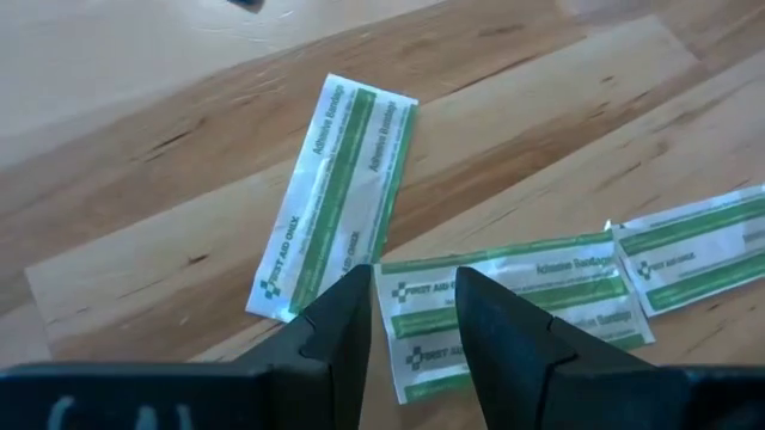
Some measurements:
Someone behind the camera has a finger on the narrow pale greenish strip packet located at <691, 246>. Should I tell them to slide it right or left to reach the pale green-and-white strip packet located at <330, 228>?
left
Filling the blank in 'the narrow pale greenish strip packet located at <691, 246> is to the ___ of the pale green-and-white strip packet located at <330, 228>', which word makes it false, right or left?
left
